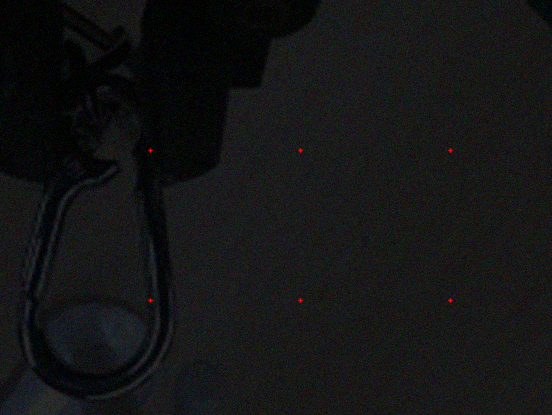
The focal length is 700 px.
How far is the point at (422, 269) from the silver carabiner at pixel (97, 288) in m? Around 0.165 metres.
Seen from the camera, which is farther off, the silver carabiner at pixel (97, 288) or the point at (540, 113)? The point at (540, 113) lies farther out.
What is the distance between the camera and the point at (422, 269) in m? It's roughly 0.371 metres from the lens.
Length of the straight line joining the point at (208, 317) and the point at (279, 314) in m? That's roughly 0.035 metres.
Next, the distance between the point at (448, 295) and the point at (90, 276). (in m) I'd say 0.183 metres.
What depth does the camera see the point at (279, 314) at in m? Estimated at 0.345 metres.
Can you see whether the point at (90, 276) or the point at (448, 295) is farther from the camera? Farther: the point at (448, 295)
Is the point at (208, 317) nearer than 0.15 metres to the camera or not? No
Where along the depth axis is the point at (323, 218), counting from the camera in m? 0.351 metres from the camera.
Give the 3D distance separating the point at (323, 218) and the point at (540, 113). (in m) Looks like 0.134 metres.
